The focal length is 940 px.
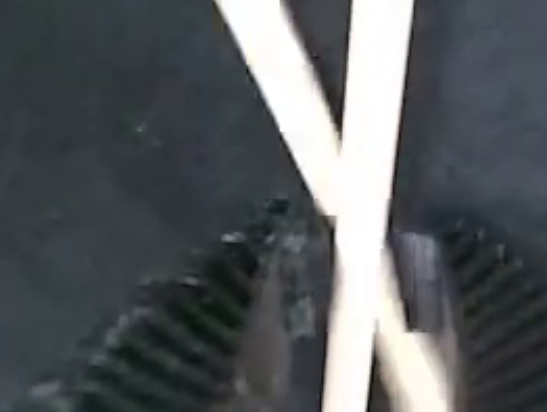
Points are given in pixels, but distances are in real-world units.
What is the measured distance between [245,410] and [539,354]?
0.032 m

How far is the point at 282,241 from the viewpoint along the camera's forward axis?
0.118 meters

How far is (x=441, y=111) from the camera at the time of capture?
0.371 feet

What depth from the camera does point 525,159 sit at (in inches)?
4.49

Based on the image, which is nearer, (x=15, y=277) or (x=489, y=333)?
(x=489, y=333)

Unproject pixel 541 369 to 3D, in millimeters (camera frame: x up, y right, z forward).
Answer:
(-17, 27, 96)

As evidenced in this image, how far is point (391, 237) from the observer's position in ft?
0.411

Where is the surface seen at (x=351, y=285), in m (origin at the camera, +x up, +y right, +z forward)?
(-0.011, 0.010, 0.128)

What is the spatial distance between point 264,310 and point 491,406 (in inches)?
1.15

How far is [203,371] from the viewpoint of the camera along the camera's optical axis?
0.100m

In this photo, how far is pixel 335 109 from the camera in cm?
11.7

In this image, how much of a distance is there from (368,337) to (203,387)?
0.040 meters

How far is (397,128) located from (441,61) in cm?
1.1

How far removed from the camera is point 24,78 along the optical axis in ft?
0.397

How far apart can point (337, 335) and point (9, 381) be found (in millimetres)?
51

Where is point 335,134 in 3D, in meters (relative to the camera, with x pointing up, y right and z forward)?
(0.009, 0.008, 0.119)

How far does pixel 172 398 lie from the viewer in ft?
0.322

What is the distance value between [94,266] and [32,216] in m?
0.011

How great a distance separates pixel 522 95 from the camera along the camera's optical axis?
10.9cm
